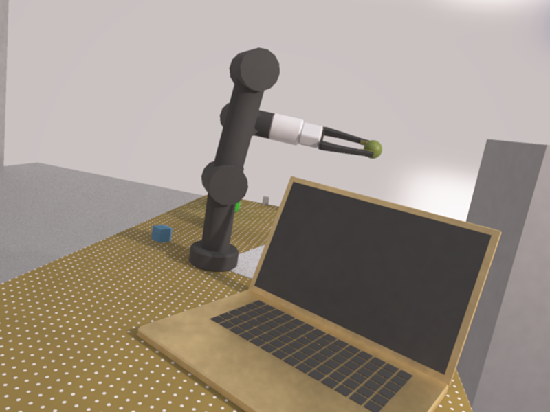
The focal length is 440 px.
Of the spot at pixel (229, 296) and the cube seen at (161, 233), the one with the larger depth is the cube seen at (161, 233).
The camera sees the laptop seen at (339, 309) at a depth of 66.3cm.
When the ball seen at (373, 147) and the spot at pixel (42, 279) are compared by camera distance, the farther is the ball seen at (373, 147).
